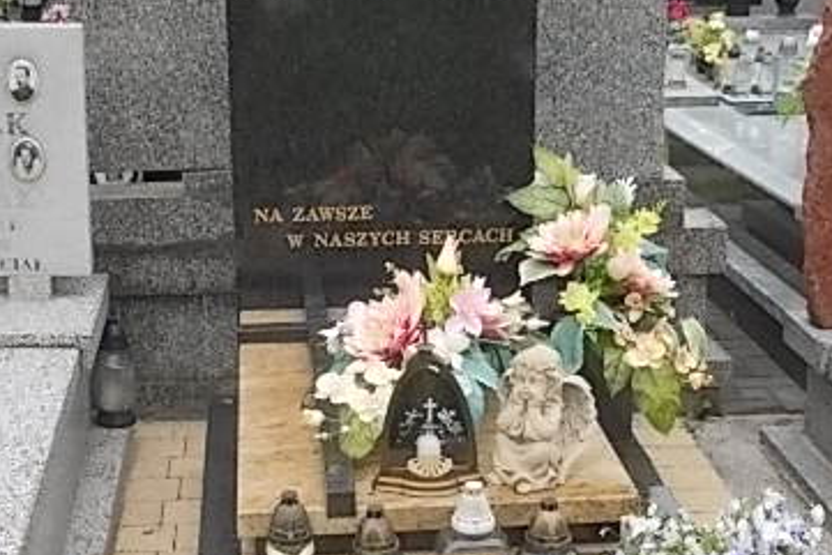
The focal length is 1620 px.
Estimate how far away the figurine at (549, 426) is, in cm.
268.1
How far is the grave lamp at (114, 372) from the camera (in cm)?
405.5
